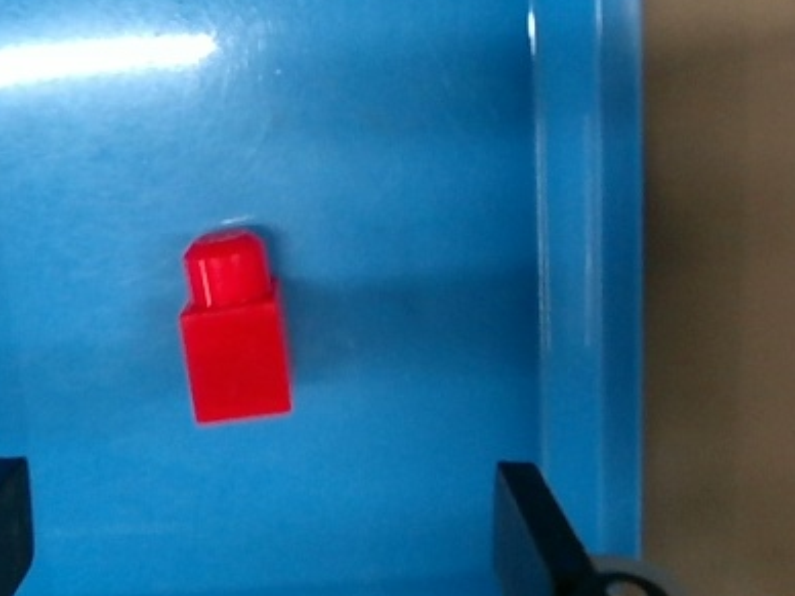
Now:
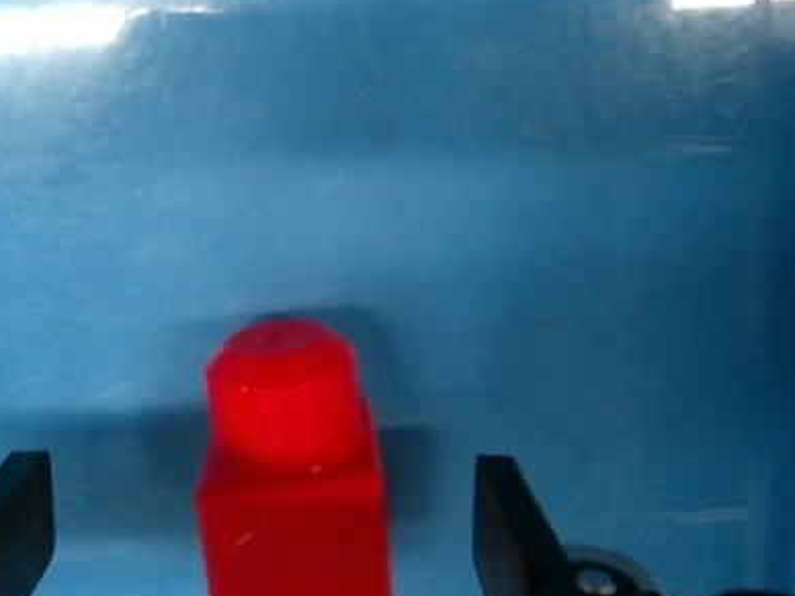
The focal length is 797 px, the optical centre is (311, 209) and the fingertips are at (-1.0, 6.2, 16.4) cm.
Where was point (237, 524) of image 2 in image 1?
[201, 332]
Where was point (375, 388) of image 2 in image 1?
[284, 270]
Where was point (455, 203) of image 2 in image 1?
[321, 163]
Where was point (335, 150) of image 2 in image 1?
[252, 134]
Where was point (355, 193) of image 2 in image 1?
[265, 159]
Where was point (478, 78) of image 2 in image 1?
[329, 93]
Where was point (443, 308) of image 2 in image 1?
[320, 224]
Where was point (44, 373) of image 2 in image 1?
[92, 270]
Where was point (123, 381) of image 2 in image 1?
[139, 272]
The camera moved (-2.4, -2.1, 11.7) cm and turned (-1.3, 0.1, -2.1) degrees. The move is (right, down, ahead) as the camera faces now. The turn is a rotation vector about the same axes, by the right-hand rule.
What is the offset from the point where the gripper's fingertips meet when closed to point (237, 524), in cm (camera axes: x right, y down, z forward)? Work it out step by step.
In image 1: (201, 332)
Lens distortion: small
With the camera's turn undone = (201, 332) rotated by (1.3, -0.1, 2.1) degrees = (196, 309)
Disparity in y = 309 - 524 = -215 px
Pixels from centre = 309 - 209 = 100 px
Depth = (focal length * move down - pixels from centre * move ahead) / disparity = (797 * (-2.1) - 100 * 11.7) / (-215) = (-1673.7 - 1170) / (-215) = -2843.7 / (-215) = 13.2 cm
Right of the camera = (x - centre x) * depth / focal length = (237 - 311) * 13.2 / 797 = -1.2 cm
Down from the camera = (y - centre y) * depth / focal length = (524 - 209) * 13.2 / 797 = 5.2 cm
Offset = (right, down, depth) - fingertips = (-1.2, 5.2, 13.2) - (-1.0, 6.2, 16.4) = (-0.2, -1.0, -3.2) cm
Is that point where the fingertips would close? maybe
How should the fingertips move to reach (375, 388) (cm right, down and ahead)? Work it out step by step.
In image 1: (284, 270)
Lens distortion: small
With the camera's turn undone = (284, 270) rotated by (1.3, -0.1, 2.1) degrees = (281, 251)
Disparity in y = 251 - 388 = -137 px
Pixels from centre = 251 - 209 = 42 px
Depth = (focal length * move down - pixels from centre * move ahead) / disparity = (797 * (-2.1) - 42 * 11.7) / (-137) = (-1673.7 - 491.4) / (-137) = -2165.1 / (-137) = 15.8 cm
Right of the camera = (x - centre x) * depth / focal length = (375 - 311) * 15.8 / 797 = 1.3 cm
Down from the camera = (y - centre y) * depth / focal length = (388 - 209) * 15.8 / 797 = 3.5 cm
Offset = (right, down, depth) - fingertips = (1.3, 3.5, 15.8) - (-1.0, 6.2, 16.4) = (2.3, -2.7, -0.6) cm
Is that point where the fingertips would close? no
